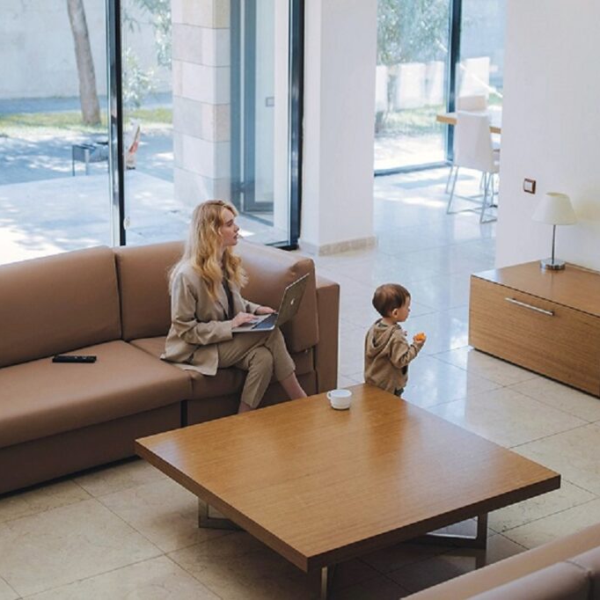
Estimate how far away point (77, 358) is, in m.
5.469
